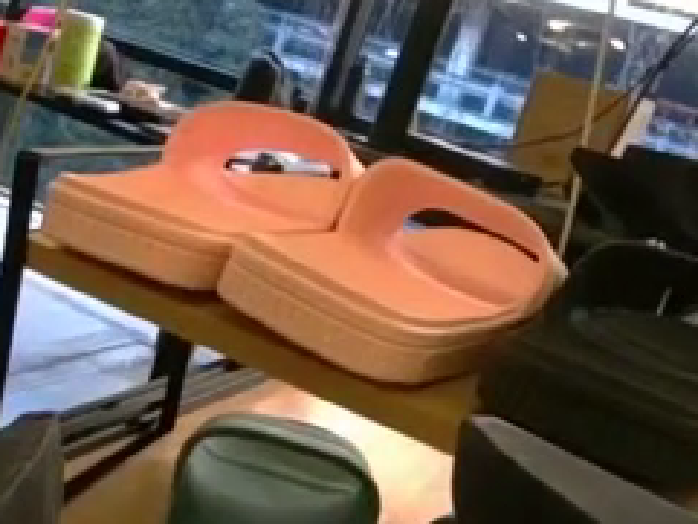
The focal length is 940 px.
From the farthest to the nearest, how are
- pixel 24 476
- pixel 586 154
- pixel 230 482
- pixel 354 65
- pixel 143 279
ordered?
pixel 354 65
pixel 586 154
pixel 230 482
pixel 143 279
pixel 24 476

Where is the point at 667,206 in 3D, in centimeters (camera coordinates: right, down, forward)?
(19.2, -3.3, 62.4)

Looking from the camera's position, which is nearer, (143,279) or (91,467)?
(143,279)

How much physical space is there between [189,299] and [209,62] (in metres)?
3.94

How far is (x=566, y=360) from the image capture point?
1.079ft

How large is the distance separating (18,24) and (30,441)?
2.63 metres

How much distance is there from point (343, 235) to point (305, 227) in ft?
0.06

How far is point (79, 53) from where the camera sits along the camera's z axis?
2506 millimetres

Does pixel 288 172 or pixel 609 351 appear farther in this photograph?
pixel 288 172

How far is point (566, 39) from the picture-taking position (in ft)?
11.23

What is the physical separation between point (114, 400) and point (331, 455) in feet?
0.50

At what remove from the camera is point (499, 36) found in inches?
137.22

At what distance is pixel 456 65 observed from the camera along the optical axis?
11.602 feet

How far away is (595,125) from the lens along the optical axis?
1235mm

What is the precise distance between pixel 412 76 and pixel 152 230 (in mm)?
1006

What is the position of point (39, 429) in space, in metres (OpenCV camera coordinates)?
(-0.033, 0.018, 0.094)

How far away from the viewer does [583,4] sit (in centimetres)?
339.8

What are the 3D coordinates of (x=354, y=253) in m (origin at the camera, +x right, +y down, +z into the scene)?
(0.001, -0.003, 0.398)

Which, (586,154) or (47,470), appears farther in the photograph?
(586,154)

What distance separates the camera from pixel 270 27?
13.217 ft

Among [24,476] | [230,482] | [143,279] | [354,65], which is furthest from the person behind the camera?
[354,65]

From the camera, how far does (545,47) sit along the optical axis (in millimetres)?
3442

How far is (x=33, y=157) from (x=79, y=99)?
212.8cm
